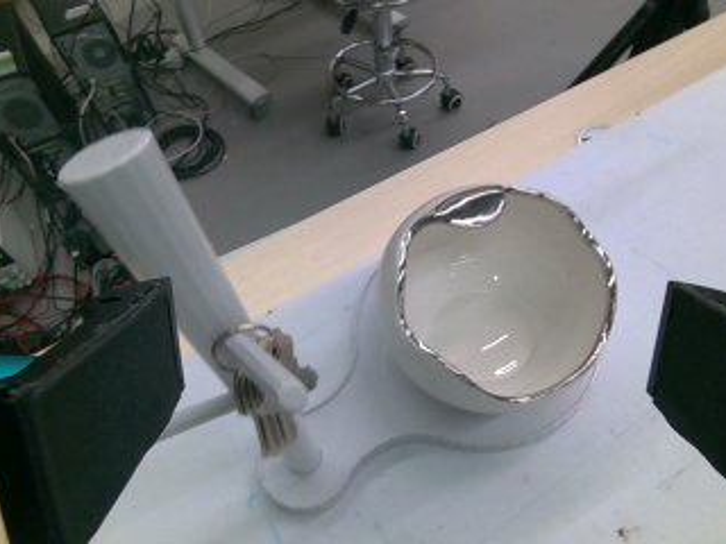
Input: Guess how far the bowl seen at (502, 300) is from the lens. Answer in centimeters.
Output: 34.1 cm from the camera.
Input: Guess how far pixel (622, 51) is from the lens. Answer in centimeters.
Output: 123.2 cm from the camera.
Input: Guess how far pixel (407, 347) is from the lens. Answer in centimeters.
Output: 26.1 cm from the camera.
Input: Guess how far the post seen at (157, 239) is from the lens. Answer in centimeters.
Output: 10.8 cm from the camera.
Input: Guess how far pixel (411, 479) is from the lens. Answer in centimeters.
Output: 30.4 cm from the camera.
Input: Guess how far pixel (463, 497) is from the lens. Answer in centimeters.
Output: 29.5 cm from the camera.
